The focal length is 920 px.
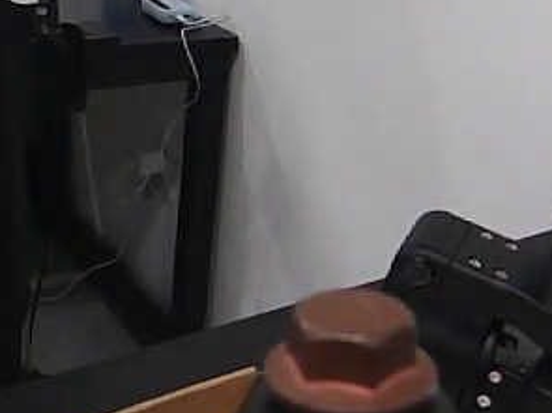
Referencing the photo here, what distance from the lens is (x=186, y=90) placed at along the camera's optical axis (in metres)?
1.540

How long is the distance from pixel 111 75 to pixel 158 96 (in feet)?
0.894

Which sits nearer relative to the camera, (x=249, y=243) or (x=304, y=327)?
(x=304, y=327)

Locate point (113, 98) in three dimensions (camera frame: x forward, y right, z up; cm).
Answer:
(185.1, -32.2, 21.6)

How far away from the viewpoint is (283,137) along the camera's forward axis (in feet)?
4.699

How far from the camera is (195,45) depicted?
57.84 inches

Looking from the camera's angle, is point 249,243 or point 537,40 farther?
point 249,243

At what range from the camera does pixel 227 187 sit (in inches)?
63.59

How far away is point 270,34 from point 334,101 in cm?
17.4

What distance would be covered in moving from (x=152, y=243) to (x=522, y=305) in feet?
5.054

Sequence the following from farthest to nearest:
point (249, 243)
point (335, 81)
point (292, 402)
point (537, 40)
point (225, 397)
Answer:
point (249, 243), point (335, 81), point (537, 40), point (225, 397), point (292, 402)

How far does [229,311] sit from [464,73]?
0.792 meters

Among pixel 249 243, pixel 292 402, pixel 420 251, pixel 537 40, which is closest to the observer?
pixel 292 402

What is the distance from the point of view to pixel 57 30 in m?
1.356

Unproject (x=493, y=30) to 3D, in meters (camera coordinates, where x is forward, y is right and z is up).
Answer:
(1.019, 0.243, 0.197)

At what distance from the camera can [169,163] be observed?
1724mm

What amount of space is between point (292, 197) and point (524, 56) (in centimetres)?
54.1

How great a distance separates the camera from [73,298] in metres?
2.086

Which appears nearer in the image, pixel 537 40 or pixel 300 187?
pixel 537 40

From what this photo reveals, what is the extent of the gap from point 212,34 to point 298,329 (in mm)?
1417

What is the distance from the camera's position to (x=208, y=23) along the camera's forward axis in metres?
1.527

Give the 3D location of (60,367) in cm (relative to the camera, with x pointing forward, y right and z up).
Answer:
(185.7, -42.1, -31.6)

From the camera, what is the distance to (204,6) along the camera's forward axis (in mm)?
1542
